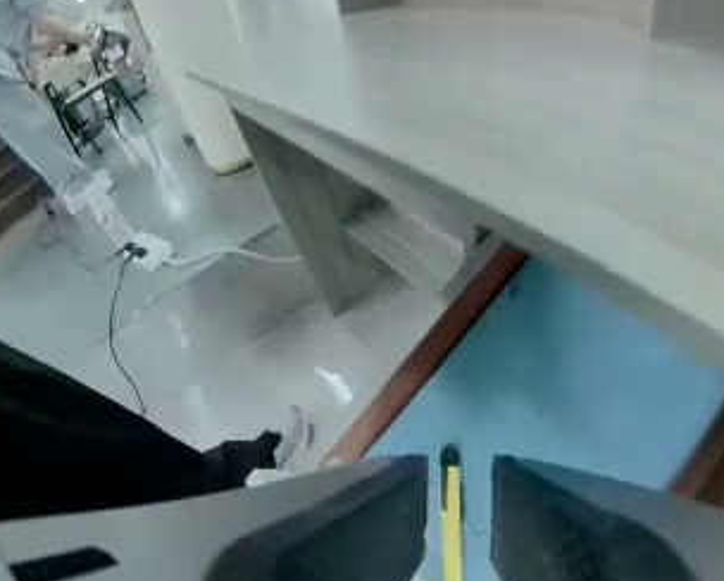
Q1. What's the depth of the desk near (x=703, y=194) in this frame? Answer in cm. It may not be in the frame, in which case answer n/a.
A1. 9.0cm

